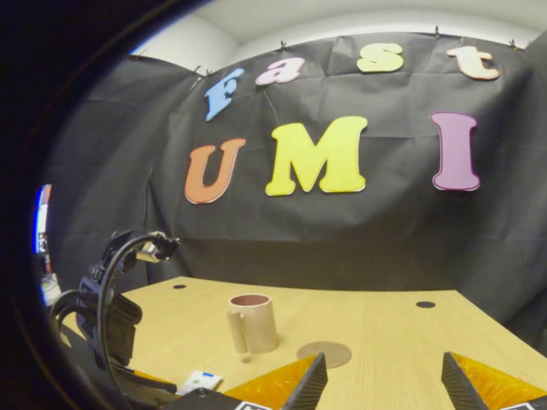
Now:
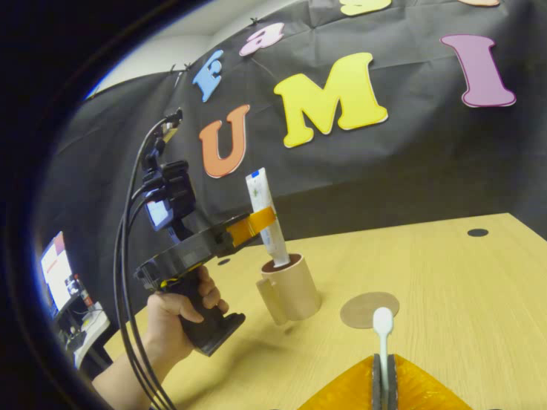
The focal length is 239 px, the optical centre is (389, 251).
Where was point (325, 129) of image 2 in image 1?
[306, 186]
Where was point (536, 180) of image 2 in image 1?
[486, 260]
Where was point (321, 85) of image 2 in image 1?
[314, 140]
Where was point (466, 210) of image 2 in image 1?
[417, 284]
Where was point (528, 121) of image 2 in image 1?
[487, 205]
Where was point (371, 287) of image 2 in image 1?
[326, 337]
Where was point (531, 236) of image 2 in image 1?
[474, 308]
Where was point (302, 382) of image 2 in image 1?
hidden
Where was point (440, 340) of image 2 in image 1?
[387, 385]
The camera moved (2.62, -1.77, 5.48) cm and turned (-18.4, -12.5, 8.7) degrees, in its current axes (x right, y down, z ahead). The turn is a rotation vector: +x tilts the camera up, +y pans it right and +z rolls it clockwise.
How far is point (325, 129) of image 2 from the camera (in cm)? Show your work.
In image 1: (306, 186)
Lens distortion: too large to triangulate
Estimated depth ≈ 64.3 cm
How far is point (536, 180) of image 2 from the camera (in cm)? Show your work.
In image 1: (486, 260)
Lens distortion: too large to triangulate
Estimated depth ≈ 57.0 cm
